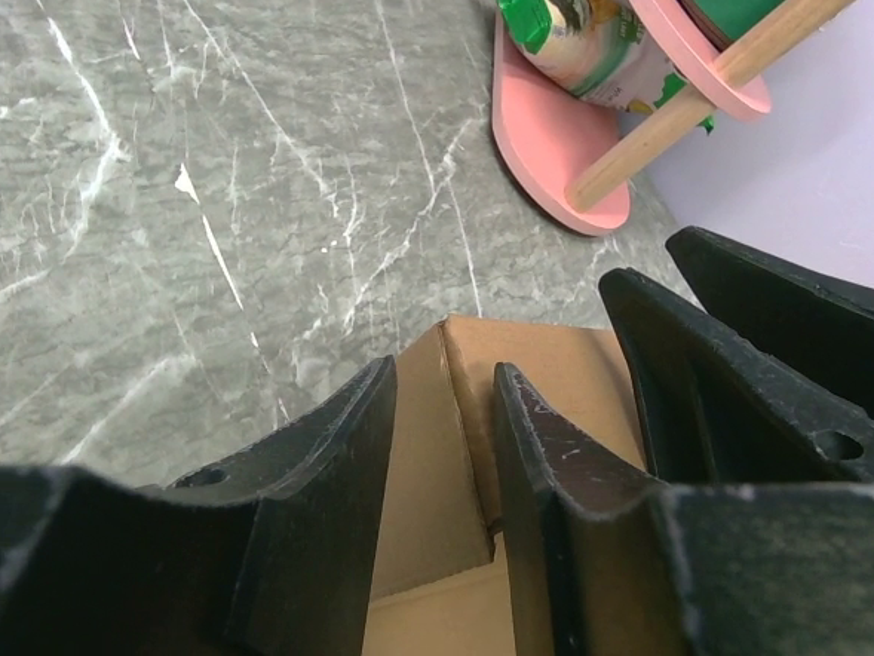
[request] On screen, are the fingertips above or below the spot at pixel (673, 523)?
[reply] above
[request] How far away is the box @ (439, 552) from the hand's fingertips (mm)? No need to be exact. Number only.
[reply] 45
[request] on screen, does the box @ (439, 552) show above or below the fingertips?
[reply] below
